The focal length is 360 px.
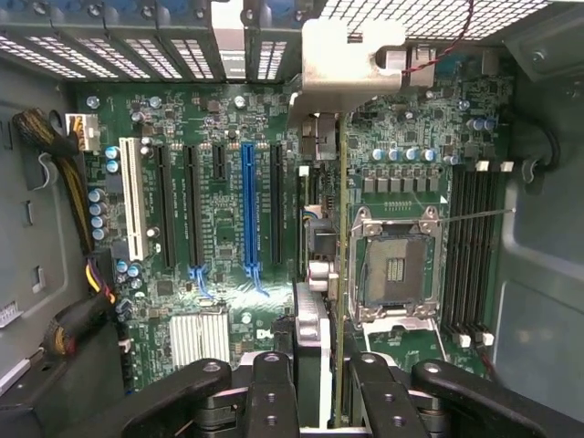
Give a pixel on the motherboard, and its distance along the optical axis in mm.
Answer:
(219, 137), 258 mm

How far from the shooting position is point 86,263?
0.262 metres

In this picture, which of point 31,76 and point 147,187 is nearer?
point 31,76

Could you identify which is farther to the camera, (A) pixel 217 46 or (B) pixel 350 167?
(B) pixel 350 167

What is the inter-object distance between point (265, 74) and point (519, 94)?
7.73 inches

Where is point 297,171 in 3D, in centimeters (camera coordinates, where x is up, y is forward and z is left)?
(3.9, 26.8, -0.4)

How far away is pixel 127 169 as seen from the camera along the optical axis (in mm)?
243

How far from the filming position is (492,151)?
277mm

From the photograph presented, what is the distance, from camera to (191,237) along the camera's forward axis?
0.265 metres

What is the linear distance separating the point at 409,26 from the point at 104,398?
29.6 cm

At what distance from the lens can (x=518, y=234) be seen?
0.283 metres

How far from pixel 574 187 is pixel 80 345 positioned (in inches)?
12.88

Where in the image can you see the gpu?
[318, 319]

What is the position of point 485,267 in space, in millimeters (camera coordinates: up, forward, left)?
(-37, 297, -162)

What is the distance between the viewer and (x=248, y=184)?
261mm

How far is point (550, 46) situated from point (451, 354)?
0.242 metres

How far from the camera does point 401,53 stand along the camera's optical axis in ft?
0.766

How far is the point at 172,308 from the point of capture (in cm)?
27.6

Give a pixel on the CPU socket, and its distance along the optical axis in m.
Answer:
[397, 269], 0.291 m

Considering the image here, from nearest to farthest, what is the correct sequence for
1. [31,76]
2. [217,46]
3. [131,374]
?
1. [217,46]
2. [31,76]
3. [131,374]
